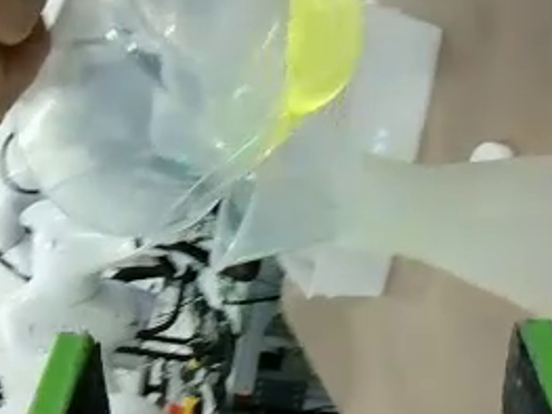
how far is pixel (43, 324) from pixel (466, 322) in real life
28 in

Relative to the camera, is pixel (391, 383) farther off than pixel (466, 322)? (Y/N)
Y

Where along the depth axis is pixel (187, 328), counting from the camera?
98 in

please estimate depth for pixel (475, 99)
24 in

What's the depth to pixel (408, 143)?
28 in

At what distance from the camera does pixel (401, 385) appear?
26 in

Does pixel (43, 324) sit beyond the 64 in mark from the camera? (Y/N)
N

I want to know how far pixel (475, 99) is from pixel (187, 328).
79 in

